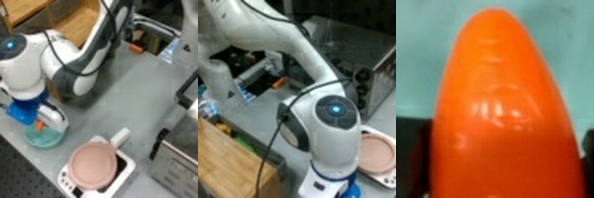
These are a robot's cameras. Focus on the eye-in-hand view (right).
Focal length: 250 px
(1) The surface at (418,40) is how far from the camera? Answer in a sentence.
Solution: In this image, the depth of the surface at (418,40) is roughly 4.7 inches.
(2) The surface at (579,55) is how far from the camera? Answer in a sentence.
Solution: In this image, the depth of the surface at (579,55) is roughly 4.9 inches.
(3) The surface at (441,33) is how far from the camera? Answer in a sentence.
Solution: In this image, the depth of the surface at (441,33) is roughly 4.7 inches.
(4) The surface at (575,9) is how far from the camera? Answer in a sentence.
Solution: In this image, the depth of the surface at (575,9) is roughly 4.5 inches.
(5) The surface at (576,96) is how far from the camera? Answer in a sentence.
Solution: In this image, the depth of the surface at (576,96) is roughly 5.1 inches.
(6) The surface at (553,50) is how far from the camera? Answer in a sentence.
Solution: In this image, the depth of the surface at (553,50) is roughly 4.9 inches.
